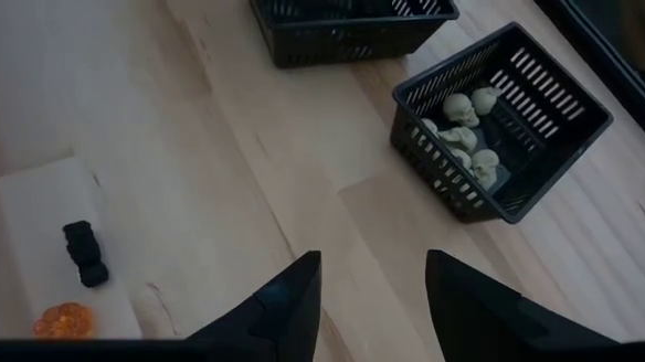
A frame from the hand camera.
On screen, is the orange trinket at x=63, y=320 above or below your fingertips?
below
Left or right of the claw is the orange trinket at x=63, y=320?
left
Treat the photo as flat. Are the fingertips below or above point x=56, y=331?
above
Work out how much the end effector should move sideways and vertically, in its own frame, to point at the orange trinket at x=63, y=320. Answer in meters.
left: 0.150 / down: 0.063
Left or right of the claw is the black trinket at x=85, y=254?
left
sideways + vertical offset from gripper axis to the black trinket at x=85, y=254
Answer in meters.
left: 0.148 / down: 0.038
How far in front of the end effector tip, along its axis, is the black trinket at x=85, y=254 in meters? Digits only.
0.071
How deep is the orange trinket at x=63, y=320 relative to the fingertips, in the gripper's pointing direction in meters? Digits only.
0.049
